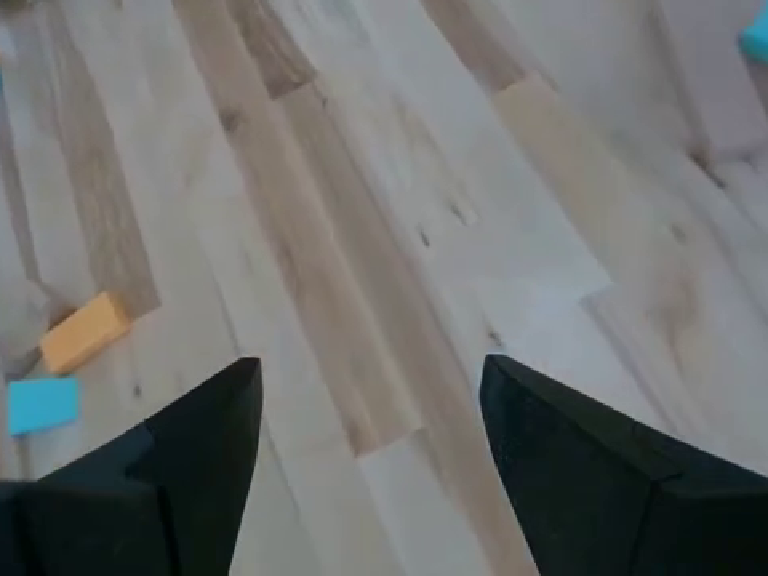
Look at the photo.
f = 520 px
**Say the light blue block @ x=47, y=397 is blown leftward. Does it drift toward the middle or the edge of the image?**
the edge

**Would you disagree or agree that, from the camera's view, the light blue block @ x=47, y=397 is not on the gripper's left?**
disagree

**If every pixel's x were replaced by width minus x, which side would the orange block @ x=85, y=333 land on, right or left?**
right

